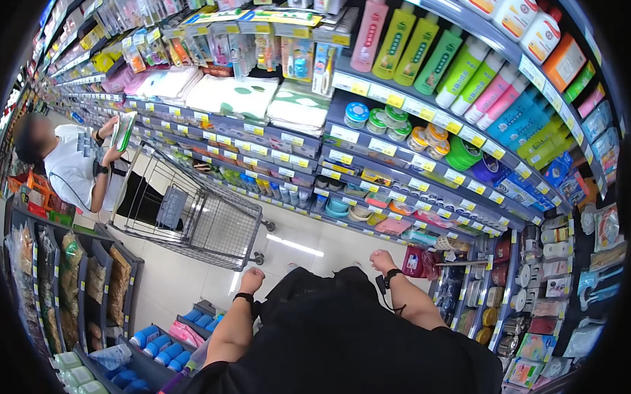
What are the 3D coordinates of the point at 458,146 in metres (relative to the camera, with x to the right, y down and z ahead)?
(0.451, -0.153, 0.538)

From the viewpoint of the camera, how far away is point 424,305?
43.9 cm

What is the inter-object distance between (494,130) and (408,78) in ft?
0.90

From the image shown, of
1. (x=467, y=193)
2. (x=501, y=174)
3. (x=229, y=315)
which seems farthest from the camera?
(x=467, y=193)

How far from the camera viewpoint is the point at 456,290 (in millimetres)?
1269

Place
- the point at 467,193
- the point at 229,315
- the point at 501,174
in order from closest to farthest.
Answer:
1. the point at 229,315
2. the point at 501,174
3. the point at 467,193

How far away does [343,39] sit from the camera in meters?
0.37

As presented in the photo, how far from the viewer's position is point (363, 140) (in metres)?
0.62

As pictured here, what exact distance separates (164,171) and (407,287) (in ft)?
4.24

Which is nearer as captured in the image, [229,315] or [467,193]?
[229,315]

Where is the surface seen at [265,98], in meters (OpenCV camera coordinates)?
(-0.176, -0.346, 0.664)

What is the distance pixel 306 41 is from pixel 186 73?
1.908 feet

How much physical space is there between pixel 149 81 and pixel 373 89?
106.9 centimetres

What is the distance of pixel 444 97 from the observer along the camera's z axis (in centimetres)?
37.5

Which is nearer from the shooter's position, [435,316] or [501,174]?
[435,316]

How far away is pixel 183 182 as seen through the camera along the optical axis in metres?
1.13

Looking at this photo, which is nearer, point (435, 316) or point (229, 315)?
point (435, 316)

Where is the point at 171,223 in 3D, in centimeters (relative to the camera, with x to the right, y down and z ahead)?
(-79.7, 15.5, 96.3)

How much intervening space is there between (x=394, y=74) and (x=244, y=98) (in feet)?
1.72

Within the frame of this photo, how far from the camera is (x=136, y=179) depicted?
0.90 meters

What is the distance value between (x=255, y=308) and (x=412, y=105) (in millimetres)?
749

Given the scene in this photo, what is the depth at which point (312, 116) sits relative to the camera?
664 millimetres

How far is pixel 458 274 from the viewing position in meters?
1.37
